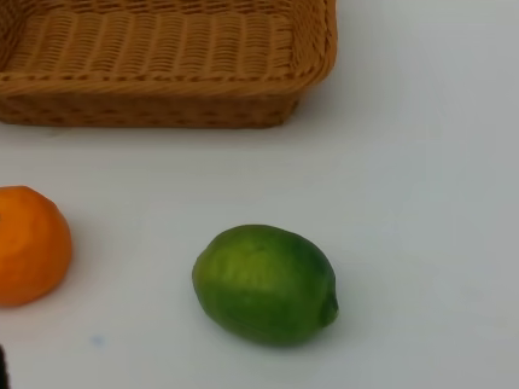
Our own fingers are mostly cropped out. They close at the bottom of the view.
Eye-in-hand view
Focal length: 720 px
Question: The orange located at (5, 249) right of the gripper? (Y/N)
Answer: N

Question: What's the spacing between the jaw tips and the green fruit located at (262, 279)?
Answer: 0.267 meters

Question: How far is it, along the gripper's heading, from the fingertips to the orange located at (5, 249)?
Answer: 0.275 meters

